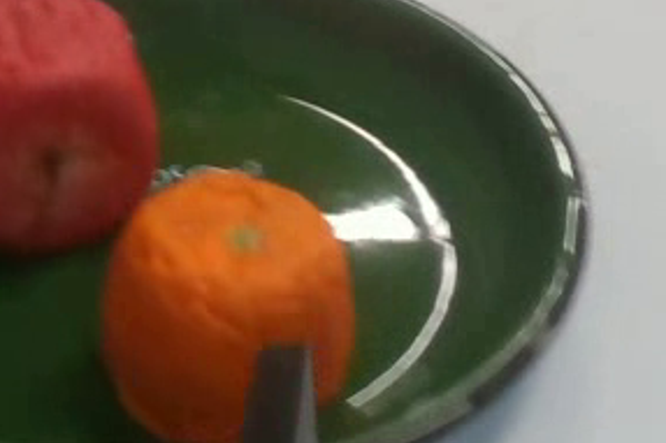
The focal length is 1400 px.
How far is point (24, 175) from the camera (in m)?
0.385
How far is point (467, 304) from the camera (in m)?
0.396
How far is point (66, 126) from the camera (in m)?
0.382
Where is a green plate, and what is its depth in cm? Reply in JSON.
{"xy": [300, 75], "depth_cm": 47.4}
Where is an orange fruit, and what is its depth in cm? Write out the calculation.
Pixel: (228, 267)
Edge pixels: (105, 359), (342, 251)
Size in the image = √((342 − 105)² + (359 − 251)²) = 260 px
Real size ≈ 6.5 cm
Depth = focal length × real size / size in the image = 1400 × 6.5 / 260 = 35.0 cm
